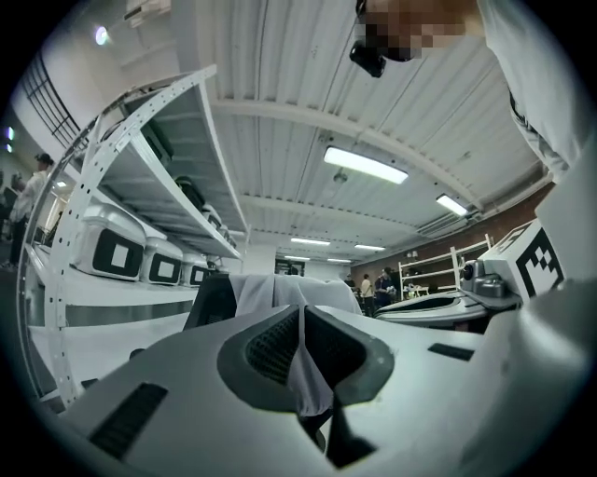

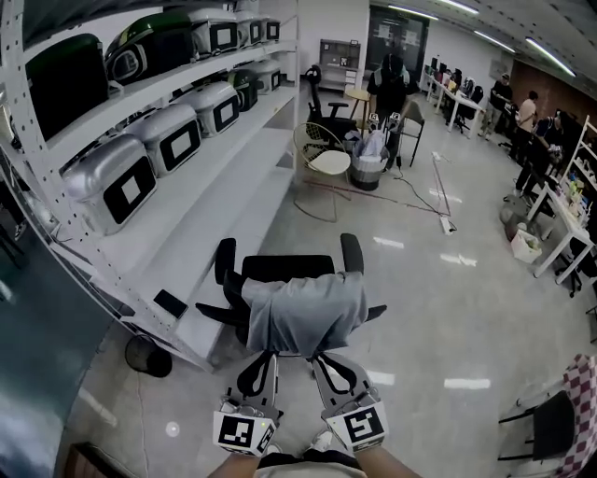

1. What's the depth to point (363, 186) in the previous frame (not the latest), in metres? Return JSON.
{"result_m": 2.4}
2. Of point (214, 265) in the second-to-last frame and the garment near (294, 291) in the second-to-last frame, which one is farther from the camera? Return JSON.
{"result": "point (214, 265) in the second-to-last frame"}
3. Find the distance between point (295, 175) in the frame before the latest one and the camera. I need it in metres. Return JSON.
{"result_m": 2.3}
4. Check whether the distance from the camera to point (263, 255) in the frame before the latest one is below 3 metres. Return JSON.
{"result": false}
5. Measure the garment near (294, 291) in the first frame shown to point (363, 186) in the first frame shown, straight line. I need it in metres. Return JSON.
{"result_m": 2.7}
